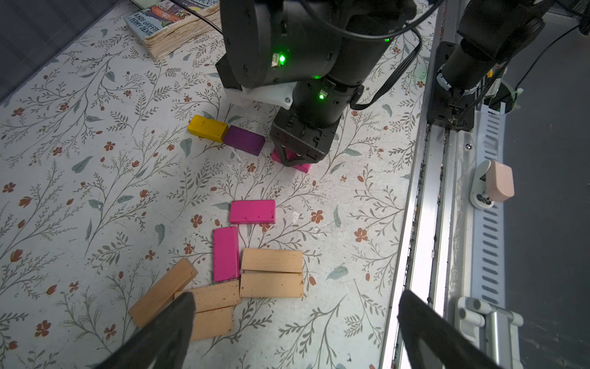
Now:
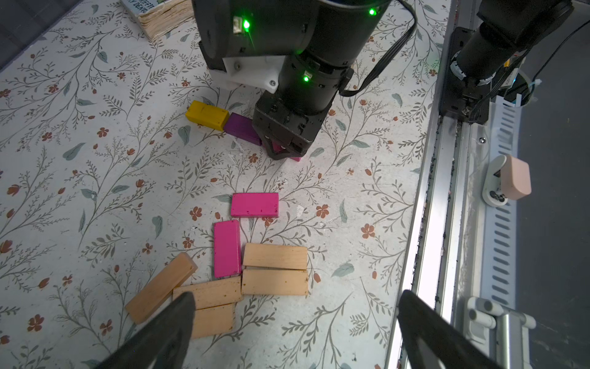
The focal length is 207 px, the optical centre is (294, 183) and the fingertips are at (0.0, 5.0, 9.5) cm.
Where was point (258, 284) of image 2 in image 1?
[255, 288]
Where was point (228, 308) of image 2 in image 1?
[226, 311]
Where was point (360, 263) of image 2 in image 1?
[353, 265]
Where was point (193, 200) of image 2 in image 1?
[194, 208]
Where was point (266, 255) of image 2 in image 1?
[263, 259]
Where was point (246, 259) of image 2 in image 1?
[244, 263]
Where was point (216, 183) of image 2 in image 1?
[215, 192]
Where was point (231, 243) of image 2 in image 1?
[230, 249]
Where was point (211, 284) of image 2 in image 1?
[210, 288]
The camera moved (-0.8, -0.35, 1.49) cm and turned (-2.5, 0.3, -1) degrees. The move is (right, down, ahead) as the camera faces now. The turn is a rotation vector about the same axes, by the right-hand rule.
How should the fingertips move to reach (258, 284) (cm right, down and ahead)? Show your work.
In image 1: (255, 288)
Lens distortion: small
Corrected for the turn = (255, 288) rotated by (2.5, -0.3, 1) degrees = (253, 276)
Disparity in y = 276 - 284 = -8 px, too small to triangulate
Estimated depth ≈ 23.3 cm
Right of the camera ≈ -4.1 cm
Down from the camera ≈ 10.7 cm
From the fingertips = (right, down, depth) - fingertips = (-4.1, 10.7, 23.3) - (0.0, 5.0, 9.5) = (-4.1, 5.7, 13.8) cm
Between the fingers? no
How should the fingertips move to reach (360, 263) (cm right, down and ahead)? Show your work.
In image 1: (353, 265)
Lens distortion: small
Corrected for the turn = (353, 265) rotated by (2.5, -0.3, 1) degrees = (350, 256)
Disparity in x = 350 - 360 = -10 px
Pixels from centre = 350 - 294 = 56 px
Depth = (focal length * move right - pixels from centre * move ahead) / disparity = (207 * (-0.8) - 56 * 1.49) / (-10) = (-165.6 - 83.44) / (-10) = -249.04 / (-10) = 24.9 cm
Right of the camera ≈ 7.9 cm
Down from the camera ≈ 8.9 cm
From the fingertips = (right, down, depth) - fingertips = (7.9, 8.9, 24.9) - (0.0, 5.0, 9.5) = (7.9, 3.9, 15.4) cm
Between the fingers? no
